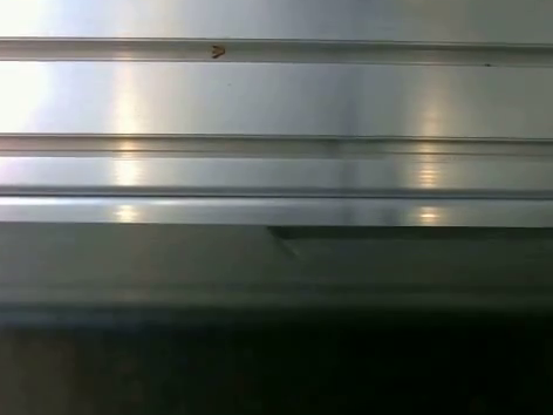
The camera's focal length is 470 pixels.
Operator: Quick one: depth of point (62, 24)? Tell me briefly.
Robot: Close to 0.19 m.
Operator: Need depth of point (125, 162) from the camera. Answer in a sentence.
Robot: I'd estimate 0.22 m.
Operator: What's the camera depth reading for point (246, 113)? Tell me briefly.
Robot: Somewhere near 0.21 m.
Operator: What distance separates point (9, 21) from point (236, 77)? Tell me briefly.
Robot: Around 0.10 m, point to point.
Operator: Would you say point (236, 77) lies more than 0.08 m from where the camera is?
Robot: Yes.
Operator: Please tell me the depth of point (414, 79) as seen from the camera. Answer in a sentence.
Robot: That's 0.21 m.
